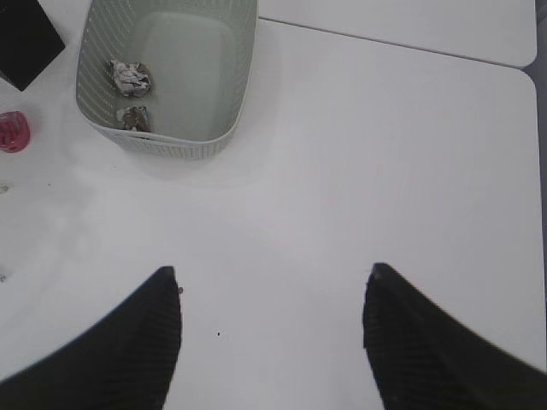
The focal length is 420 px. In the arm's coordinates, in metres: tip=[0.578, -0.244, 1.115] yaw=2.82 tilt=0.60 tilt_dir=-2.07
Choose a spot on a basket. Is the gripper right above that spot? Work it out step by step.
Basket: at (154, 147)
Where the gripper would land: (228, 262)
Gap right in the picture ≈ -0.073 m
Gap up in the picture ≈ 0.112 m
Picture right, in the arm's axes = (cos(yaw), sin(yaw)) = (cos(2.82), sin(2.82)) = (-0.949, 0.316)
Picture up, in the arm's axes = (-sin(yaw), cos(yaw)) = (-0.316, -0.949)
Move = gap right · picture right + gap up · picture up = -0.073 · (-0.949, 0.316) + 0.112 · (-0.316, -0.949) = (0.034, -0.129) m
Target = tip + move = (0.578, -0.244) + (0.034, -0.129) = (0.612, -0.373) m
Distance to move = √(0.034² + (-0.129)²) = 0.133 m
Lined up (within 0.02 m)? 0.133 ≥ 0.02, so no
